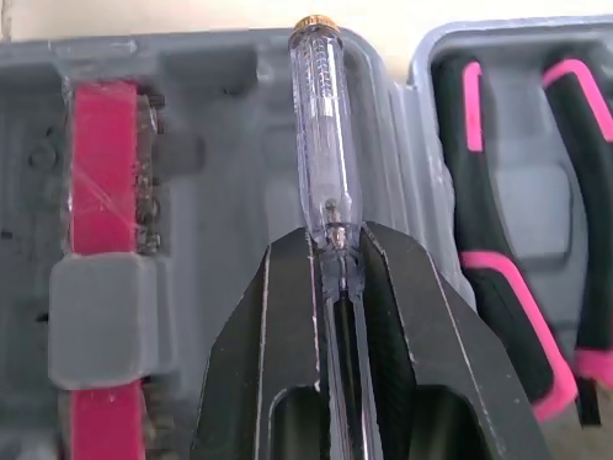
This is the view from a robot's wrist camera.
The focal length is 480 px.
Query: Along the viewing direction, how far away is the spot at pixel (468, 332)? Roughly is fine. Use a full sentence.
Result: The camera sees the spot at pixel (468, 332) at a depth of 7 centimeters.
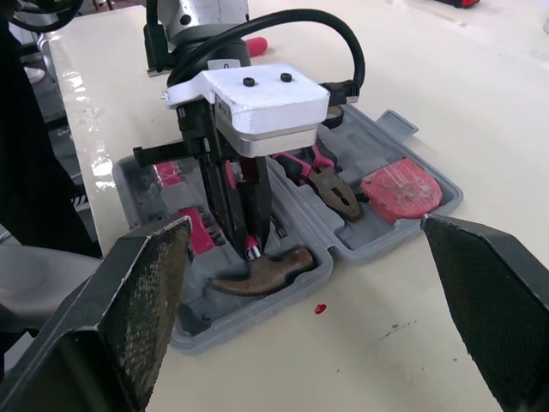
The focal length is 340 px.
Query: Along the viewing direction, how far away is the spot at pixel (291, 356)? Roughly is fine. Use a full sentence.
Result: The camera sees the spot at pixel (291, 356) at a depth of 21 centimeters.
